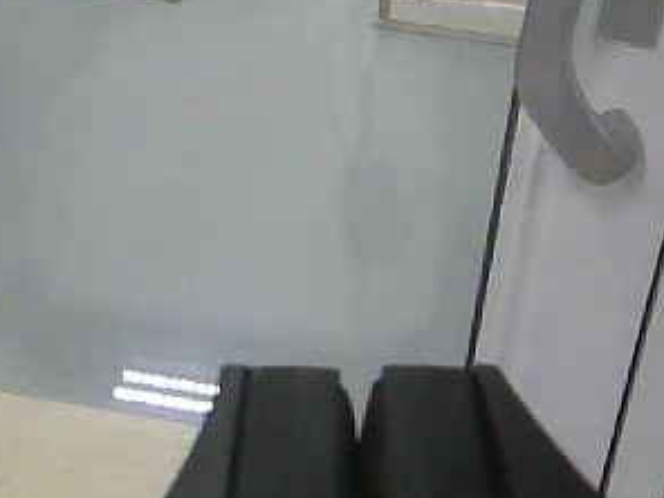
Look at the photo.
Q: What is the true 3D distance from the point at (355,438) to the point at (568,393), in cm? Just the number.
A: 50.5
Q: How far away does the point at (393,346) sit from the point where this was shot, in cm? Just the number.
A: 62.6
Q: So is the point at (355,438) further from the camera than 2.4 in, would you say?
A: yes
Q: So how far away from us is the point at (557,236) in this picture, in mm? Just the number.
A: 545
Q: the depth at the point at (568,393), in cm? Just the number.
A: 59.3
